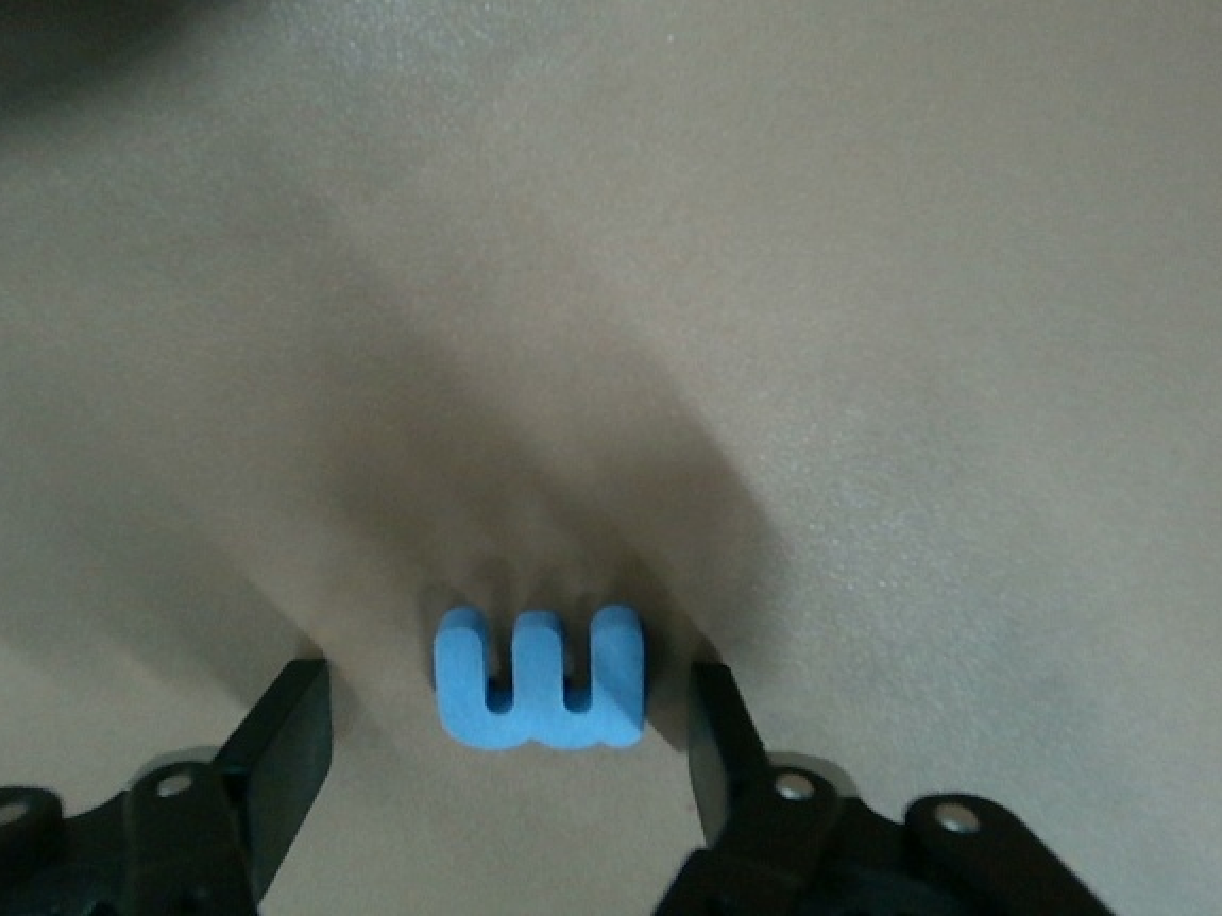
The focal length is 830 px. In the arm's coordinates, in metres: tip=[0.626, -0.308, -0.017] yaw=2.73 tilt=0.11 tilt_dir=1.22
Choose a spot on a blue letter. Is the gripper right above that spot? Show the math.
Blue letter: pixel (536, 679)
Spot straight below the gripper: (507, 726)
Gap right in the picture ≈ 0.006 m
Gap up in the picture ≈ 0.020 m
Picture right, in the arm's axes = (cos(yaw), sin(yaw)) = (cos(2.73), sin(2.73)) = (-0.916, 0.400)
Picture up, in the arm's axes = (-sin(yaw), cos(yaw)) = (-0.400, -0.916)
Move = gap right * picture right + gap up * picture up = 0.006 * (-0.916, 0.400) + 0.020 * (-0.400, -0.916) = (-0.013, -0.016) m
New position = tip + move = (0.626, -0.308) + (-0.013, -0.016) = (0.613, -0.324) m
Distance to move = sqrt((-0.013)^2 + (-0.016)^2) = 0.021 m
Lined up (within 0.02 m)? 0.021 >= 0.02, so no
